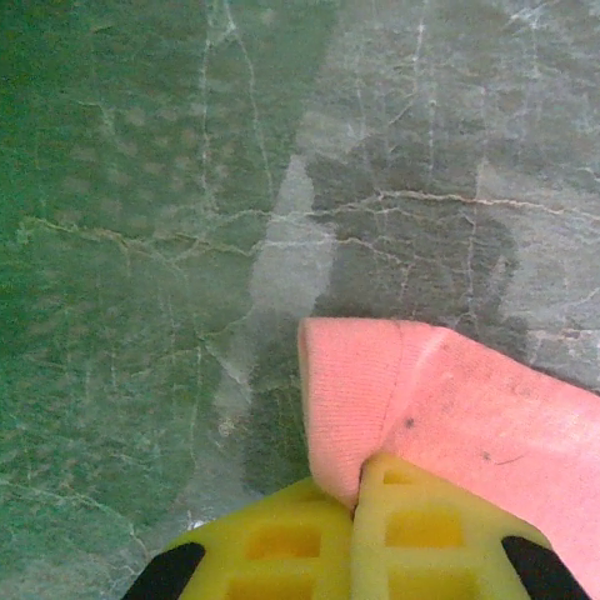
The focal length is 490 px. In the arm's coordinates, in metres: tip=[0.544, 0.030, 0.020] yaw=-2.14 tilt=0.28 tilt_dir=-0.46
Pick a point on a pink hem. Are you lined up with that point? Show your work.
Pink hem: pixel (346, 388)
Going straight down, the gripper lands at: (354, 477)
Error right in the picture ≈ -0.001 m
Error up in the picture ≈ 0.022 m
Picture right, in the arm's axes = (cos(yaw), sin(yaw)) = (cos(-2.14), sin(-2.14)) = (-0.539, -0.842)
Picture up, in the arm's axes = (-sin(yaw), cos(yaw)) = (0.842, -0.539)
Move = error right × picture right + error up × picture up = -0.001 × (-0.539, -0.842) + 0.022 × (0.842, -0.539) = (0.019, -0.011) m
New position = tip + move = (0.544, 0.030) + (0.019, -0.011) = (0.563, 0.019) m
Length of the move = √(0.019² + (-0.011)²) = 0.022 m
Lined up (within 0.02 m)? 0.022 ≥ 0.02, so no
